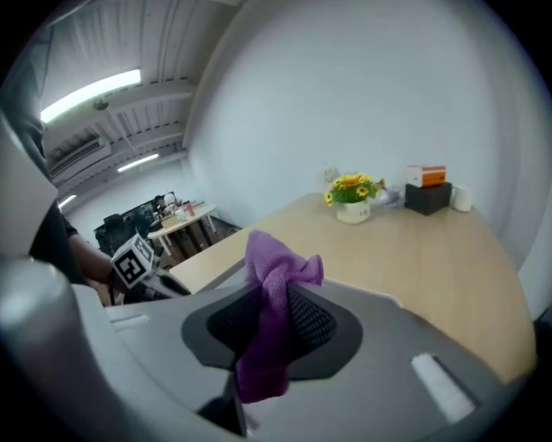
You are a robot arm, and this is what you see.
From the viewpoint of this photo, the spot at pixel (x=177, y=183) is three thousand seven hundred ninety-six millimetres away.
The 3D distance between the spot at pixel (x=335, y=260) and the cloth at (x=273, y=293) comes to two hundred eighty-eight millimetres.
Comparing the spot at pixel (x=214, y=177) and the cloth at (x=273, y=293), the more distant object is the spot at pixel (x=214, y=177).
